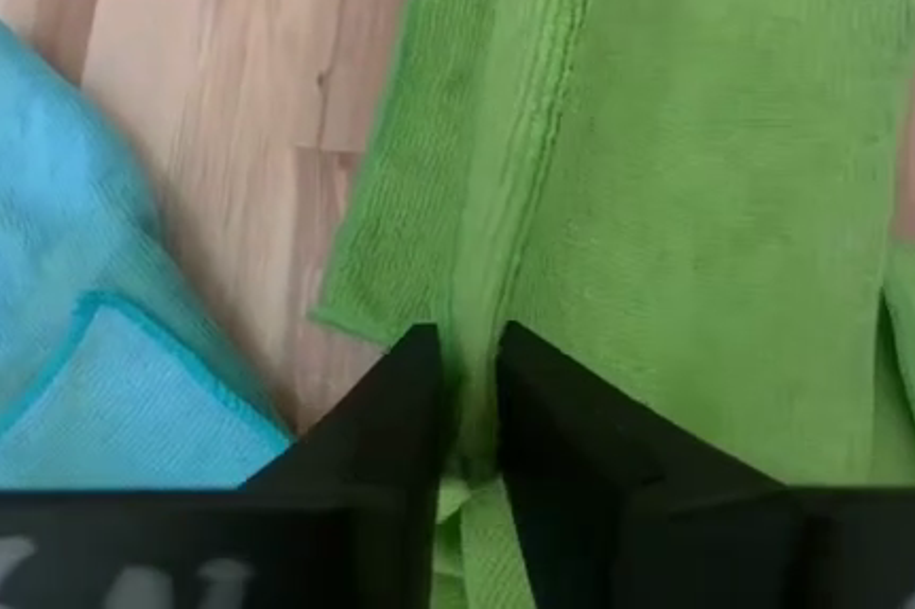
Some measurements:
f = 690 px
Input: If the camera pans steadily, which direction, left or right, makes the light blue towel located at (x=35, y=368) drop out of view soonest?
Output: Right.
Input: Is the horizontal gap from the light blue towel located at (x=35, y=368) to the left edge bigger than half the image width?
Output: No.
